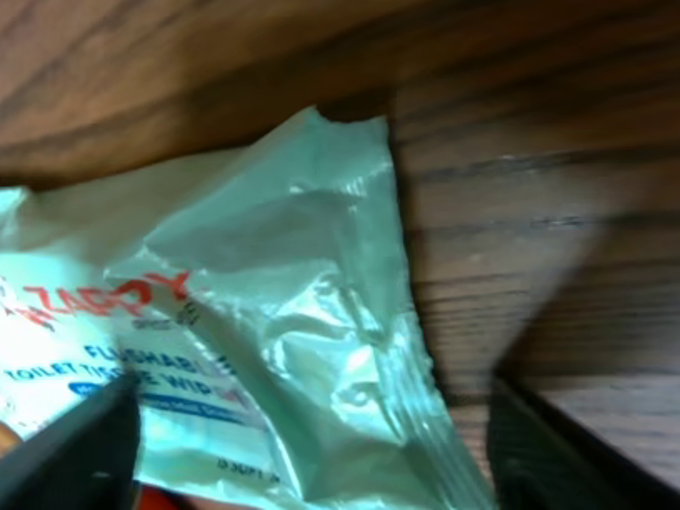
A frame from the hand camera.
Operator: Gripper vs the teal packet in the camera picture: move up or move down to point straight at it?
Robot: up
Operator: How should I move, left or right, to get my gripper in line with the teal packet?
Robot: left
